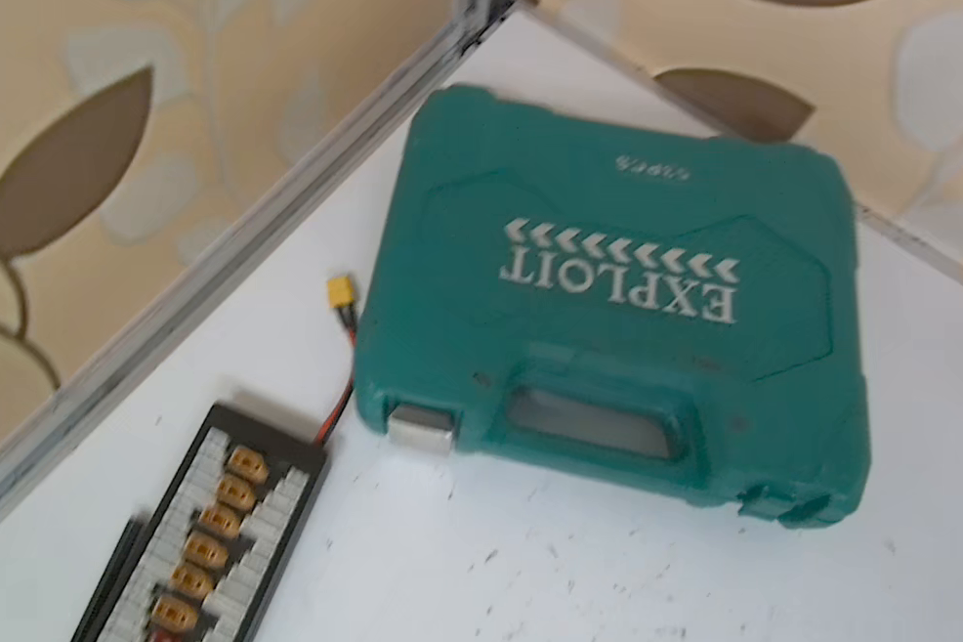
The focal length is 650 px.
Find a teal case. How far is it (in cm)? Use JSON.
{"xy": [612, 292], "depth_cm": 32.3}
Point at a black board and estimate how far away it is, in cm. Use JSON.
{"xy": [204, 556], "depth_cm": 30.9}
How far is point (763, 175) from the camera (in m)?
0.350
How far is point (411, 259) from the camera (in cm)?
33.1
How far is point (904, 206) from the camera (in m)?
0.421
